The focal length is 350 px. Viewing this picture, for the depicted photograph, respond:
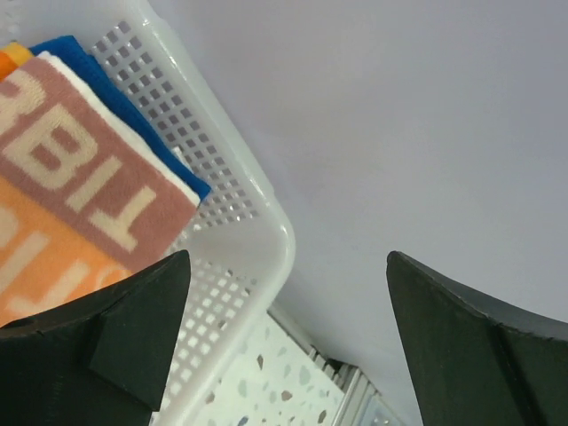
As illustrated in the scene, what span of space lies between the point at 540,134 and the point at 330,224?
16.4cm

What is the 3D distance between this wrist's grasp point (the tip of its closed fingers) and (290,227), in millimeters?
145

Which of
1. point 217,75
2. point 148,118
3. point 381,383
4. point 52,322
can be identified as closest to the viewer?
point 52,322

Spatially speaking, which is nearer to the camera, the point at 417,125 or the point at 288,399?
the point at 417,125

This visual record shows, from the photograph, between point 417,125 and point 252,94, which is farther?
point 252,94

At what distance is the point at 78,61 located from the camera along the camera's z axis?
0.221 metres

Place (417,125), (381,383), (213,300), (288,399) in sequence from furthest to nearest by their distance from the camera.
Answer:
1. (381,383)
2. (288,399)
3. (213,300)
4. (417,125)

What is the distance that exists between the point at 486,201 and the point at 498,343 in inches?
6.05

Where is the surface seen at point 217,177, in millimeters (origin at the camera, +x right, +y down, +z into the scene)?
(-57, -32, 274)

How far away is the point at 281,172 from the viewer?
275 millimetres

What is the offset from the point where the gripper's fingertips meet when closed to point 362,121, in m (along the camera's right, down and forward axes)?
(0.043, -0.075, 0.054)

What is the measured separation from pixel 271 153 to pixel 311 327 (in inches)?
12.20

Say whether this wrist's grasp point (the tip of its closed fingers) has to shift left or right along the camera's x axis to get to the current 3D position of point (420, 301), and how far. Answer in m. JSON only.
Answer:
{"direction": "right", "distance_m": 0.043}

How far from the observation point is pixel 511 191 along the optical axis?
18.9 cm

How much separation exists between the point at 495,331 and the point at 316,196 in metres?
0.210

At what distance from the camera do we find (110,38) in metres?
0.222

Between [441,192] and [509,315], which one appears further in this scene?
[441,192]

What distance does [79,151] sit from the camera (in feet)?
0.675

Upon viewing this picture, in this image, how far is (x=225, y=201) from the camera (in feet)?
0.950

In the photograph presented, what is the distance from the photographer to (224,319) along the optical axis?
0.269 meters

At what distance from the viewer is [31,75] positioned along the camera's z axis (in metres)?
0.189

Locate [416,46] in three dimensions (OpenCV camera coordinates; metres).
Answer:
(0.058, -0.079, 0.160)

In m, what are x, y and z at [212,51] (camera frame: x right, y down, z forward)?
(-0.050, -0.106, 0.221)

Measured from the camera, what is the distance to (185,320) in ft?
0.920

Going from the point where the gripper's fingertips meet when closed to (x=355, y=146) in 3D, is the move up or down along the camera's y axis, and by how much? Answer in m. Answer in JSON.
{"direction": "up", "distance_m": 0.063}

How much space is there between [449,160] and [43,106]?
9.01 inches

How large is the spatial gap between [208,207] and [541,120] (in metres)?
0.239
